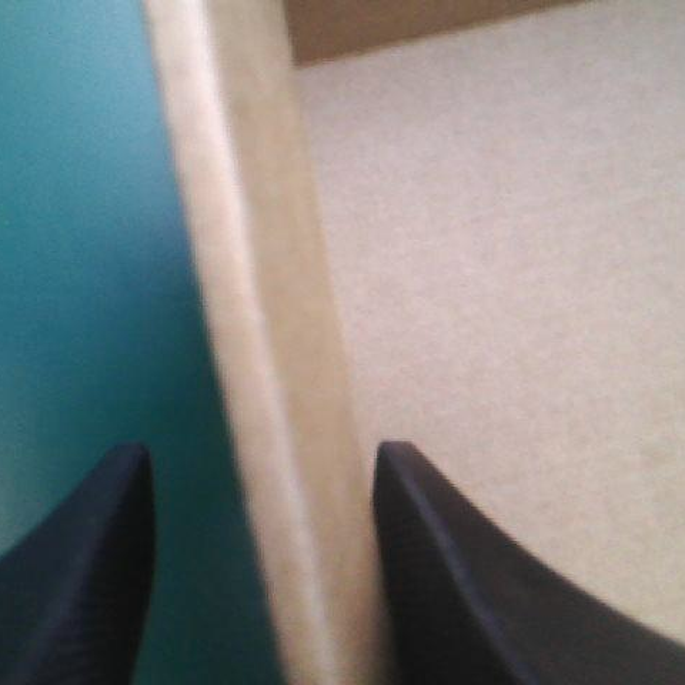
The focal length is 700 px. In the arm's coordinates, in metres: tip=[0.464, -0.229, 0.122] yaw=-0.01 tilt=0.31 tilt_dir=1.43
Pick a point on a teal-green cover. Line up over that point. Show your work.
Teal-green cover: pixel (6, 328)
Where the gripper would land: (261, 451)
Gap right in the picture ≈ -0.051 m
Gap up in the picture ≈ 0.027 m
Picture right, in the arm's axes = (cos(yaw), sin(yaw)) = (cos(-0.01), sin(-0.01)) = (1.000, -0.010)
Picture up, in the arm's axes = (-sin(yaw), cos(yaw)) = (0.010, 1.000)
Move = gap right · picture right + gap up · picture up = -0.051 · (1.000, -0.010) + 0.027 · (0.010, 1.000) = (-0.051, 0.028) m
New position = tip + move = (0.464, -0.229) + (-0.051, 0.028) = (0.413, -0.201) m
Length of the move = √((-0.051)² + 0.028²) = 0.058 m
Lined up already (within 0.02 m)? 0.058 ≥ 0.02, so no
